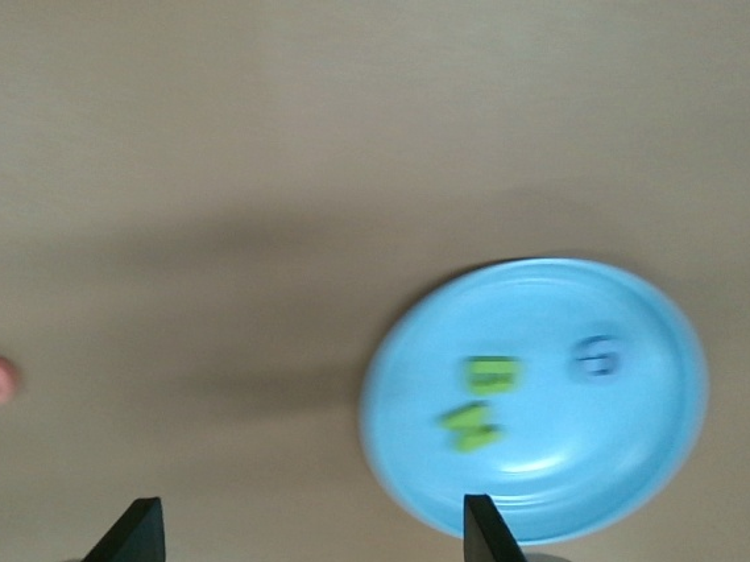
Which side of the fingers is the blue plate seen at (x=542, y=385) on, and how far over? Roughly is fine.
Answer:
Right 14 cm
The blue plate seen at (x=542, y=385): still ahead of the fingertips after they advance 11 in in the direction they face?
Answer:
No
